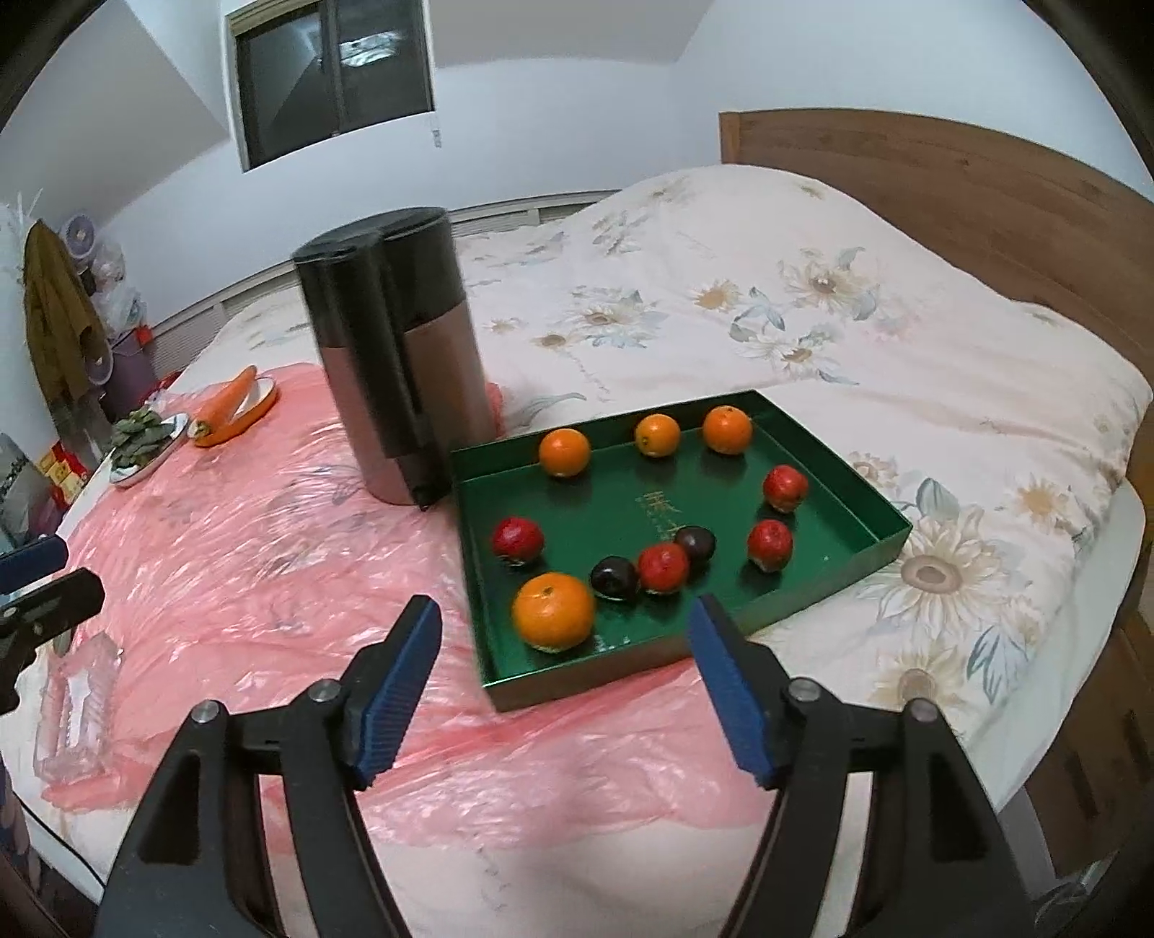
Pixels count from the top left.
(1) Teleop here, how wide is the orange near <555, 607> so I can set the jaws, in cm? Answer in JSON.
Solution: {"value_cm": 4.5}
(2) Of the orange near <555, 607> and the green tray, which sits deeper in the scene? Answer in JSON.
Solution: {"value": "green tray"}
